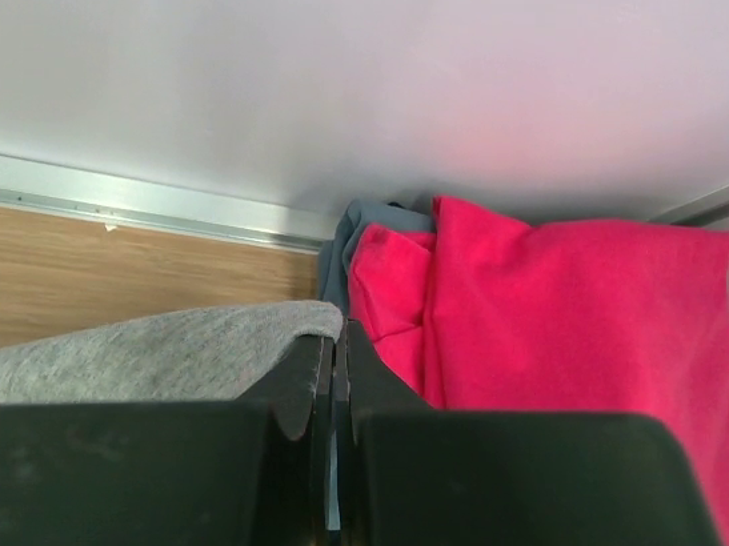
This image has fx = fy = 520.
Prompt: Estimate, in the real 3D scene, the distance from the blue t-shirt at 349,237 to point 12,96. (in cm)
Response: 18.2 cm

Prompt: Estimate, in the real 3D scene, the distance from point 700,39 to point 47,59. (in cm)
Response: 27.3 cm

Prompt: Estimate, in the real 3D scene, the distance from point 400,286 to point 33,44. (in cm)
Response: 19.8 cm

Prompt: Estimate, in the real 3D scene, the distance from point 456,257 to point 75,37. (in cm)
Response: 20.8 cm

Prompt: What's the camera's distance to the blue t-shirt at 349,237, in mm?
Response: 294 mm

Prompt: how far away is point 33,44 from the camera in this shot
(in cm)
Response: 21.1 cm

